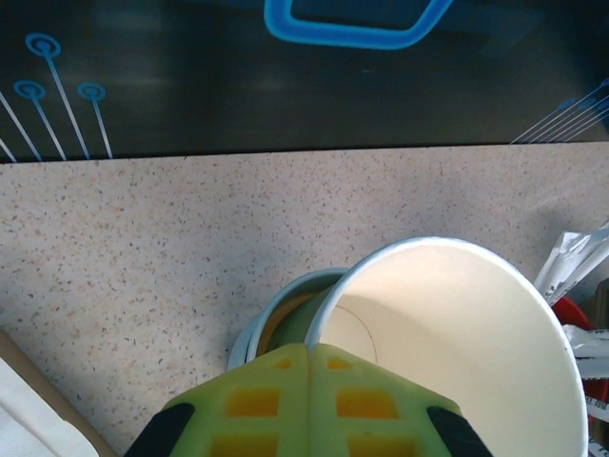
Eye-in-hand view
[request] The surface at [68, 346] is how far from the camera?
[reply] 276 millimetres
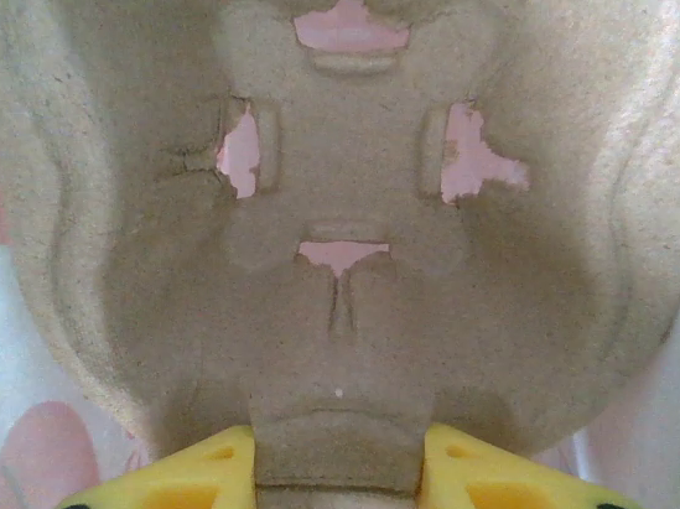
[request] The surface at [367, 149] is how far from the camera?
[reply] 109 millimetres
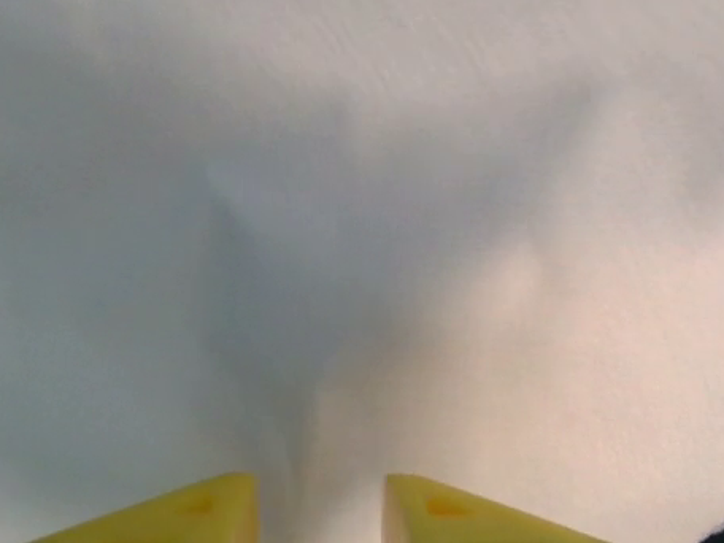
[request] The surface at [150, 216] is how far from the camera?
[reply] 183 millimetres
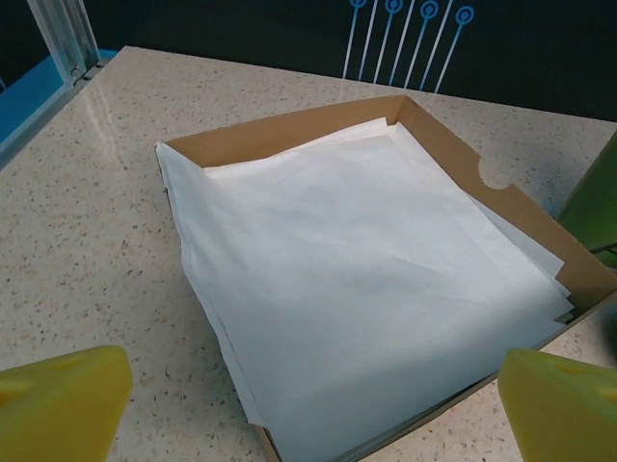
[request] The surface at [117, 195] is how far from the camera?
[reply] 290 millimetres
